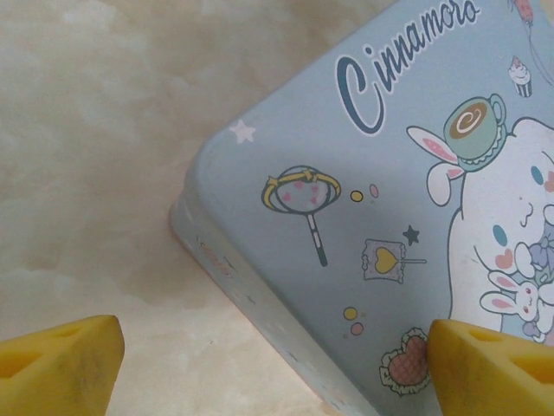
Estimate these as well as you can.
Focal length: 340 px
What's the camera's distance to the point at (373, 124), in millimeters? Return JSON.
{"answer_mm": 101}
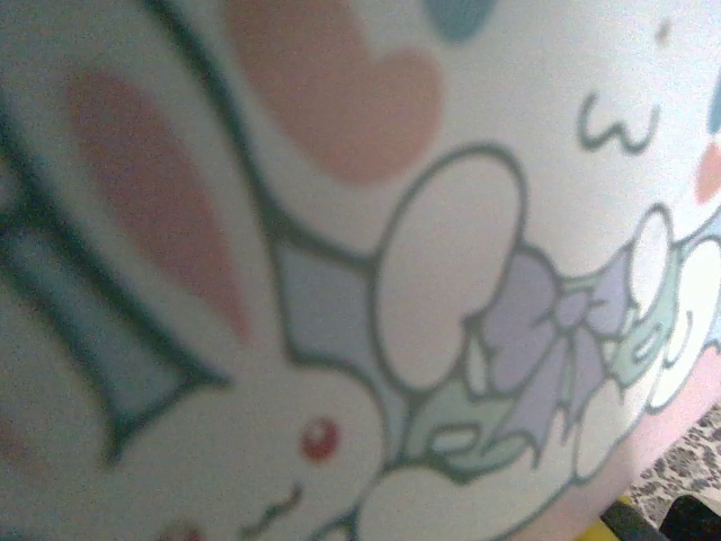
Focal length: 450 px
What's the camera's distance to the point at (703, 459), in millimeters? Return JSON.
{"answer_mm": 474}
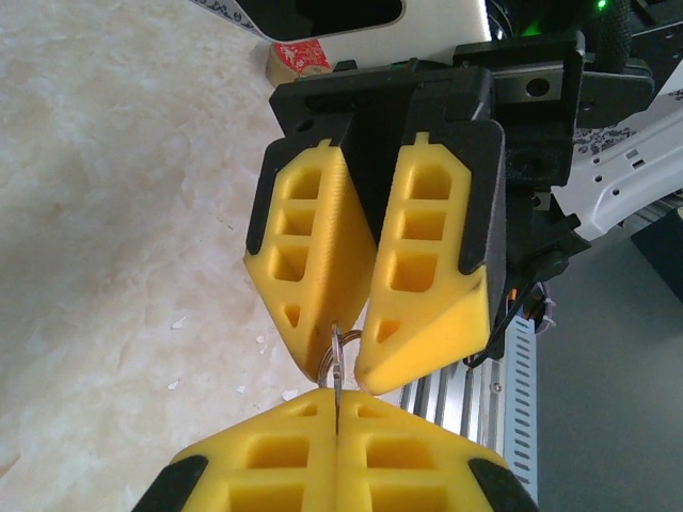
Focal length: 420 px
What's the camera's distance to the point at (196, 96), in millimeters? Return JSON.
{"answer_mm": 503}
